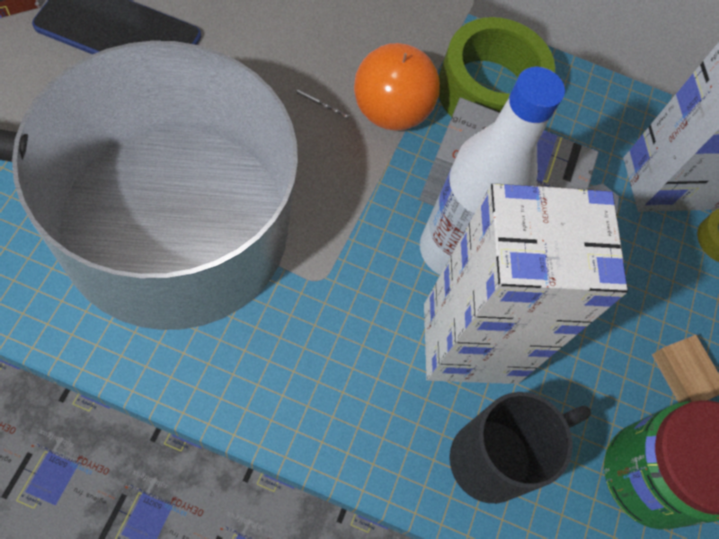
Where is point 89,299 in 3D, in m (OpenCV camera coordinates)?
(-0.216, 0.024, 0.599)

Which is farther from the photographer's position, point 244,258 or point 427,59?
point 427,59

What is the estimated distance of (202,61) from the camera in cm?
59.3

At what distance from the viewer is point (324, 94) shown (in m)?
0.718

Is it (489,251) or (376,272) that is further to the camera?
(376,272)

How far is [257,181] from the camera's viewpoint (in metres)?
0.666

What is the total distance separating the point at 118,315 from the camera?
59.2cm

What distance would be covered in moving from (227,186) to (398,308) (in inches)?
7.29

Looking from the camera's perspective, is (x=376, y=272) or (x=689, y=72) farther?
(x=689, y=72)

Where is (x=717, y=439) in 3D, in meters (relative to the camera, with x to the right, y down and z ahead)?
(0.250, 0.119, 0.522)

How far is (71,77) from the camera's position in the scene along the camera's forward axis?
0.565 meters

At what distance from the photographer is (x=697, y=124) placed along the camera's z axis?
23.97 inches

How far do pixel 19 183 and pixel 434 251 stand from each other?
0.323 meters

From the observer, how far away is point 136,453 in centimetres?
143.0

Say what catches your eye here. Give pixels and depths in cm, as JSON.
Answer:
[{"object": "block", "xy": [688, 370], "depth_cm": 62.8}, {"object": "pot", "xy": [158, 181], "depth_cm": 65.5}]

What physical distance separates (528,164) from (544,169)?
11.8cm

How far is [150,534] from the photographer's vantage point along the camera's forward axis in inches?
54.13

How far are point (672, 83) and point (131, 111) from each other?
912 mm
